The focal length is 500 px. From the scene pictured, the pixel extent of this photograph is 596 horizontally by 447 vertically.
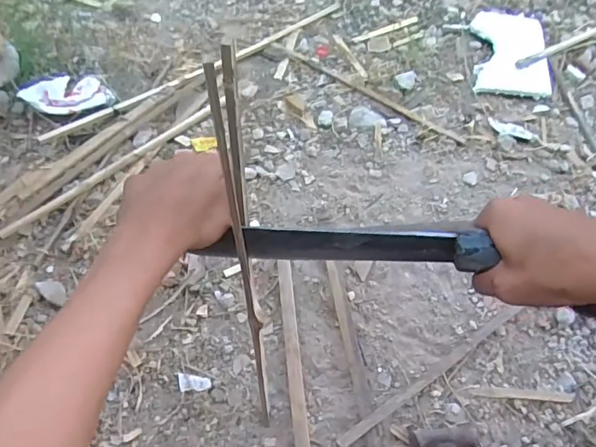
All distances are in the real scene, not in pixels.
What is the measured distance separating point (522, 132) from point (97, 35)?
0.892 meters

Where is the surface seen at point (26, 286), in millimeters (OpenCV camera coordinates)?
(-415, 96, 770)

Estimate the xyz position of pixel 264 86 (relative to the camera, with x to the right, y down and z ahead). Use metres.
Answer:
(-0.069, -0.282, 1.036)

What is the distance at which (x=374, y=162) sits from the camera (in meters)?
0.947

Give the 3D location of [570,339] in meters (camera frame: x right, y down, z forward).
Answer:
(0.408, 0.173, 0.755)

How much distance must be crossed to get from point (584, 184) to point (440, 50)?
41.7cm

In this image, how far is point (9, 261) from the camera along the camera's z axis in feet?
2.624

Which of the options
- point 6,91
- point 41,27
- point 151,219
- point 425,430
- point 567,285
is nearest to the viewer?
point 567,285

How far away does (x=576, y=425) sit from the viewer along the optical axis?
682 mm

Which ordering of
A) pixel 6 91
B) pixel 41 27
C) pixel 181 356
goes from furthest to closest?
pixel 41 27 > pixel 6 91 > pixel 181 356

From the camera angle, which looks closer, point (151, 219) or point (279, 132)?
point (151, 219)

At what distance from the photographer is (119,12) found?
1.116 meters

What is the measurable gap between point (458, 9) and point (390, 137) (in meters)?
0.416

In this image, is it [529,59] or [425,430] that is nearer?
[425,430]

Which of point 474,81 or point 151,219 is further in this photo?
point 474,81

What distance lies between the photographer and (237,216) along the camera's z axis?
1.346 feet

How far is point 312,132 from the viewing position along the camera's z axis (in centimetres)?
97.8

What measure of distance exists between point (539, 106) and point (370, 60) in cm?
35.7

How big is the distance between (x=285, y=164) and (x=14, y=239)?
18.69 inches

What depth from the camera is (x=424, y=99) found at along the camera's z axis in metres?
1.016

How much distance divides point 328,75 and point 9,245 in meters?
0.681

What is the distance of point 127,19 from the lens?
110.5 centimetres

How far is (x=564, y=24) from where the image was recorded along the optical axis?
1.144 metres
